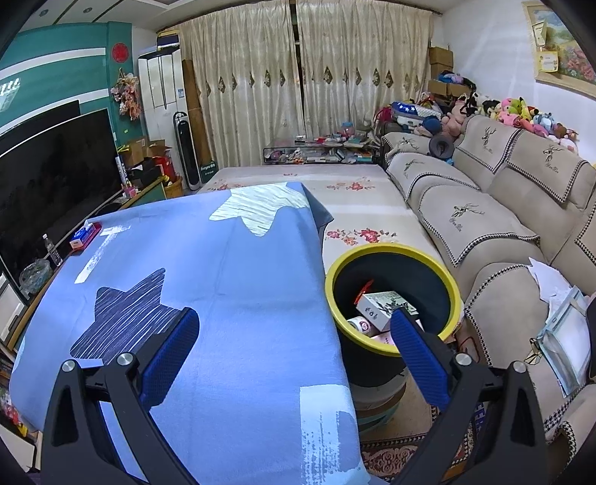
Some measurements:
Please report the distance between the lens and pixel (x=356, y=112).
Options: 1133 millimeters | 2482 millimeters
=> 2482 millimeters
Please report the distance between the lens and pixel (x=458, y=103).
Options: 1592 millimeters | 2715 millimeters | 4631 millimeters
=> 1592 millimeters
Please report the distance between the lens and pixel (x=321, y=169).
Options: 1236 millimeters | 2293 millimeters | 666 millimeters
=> 2293 millimeters
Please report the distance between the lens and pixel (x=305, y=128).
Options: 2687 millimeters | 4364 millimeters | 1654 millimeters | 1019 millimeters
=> 2687 millimeters
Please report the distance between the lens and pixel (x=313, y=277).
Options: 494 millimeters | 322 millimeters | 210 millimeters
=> 322 millimeters
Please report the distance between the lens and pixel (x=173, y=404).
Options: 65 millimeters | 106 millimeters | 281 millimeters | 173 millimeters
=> 173 millimeters
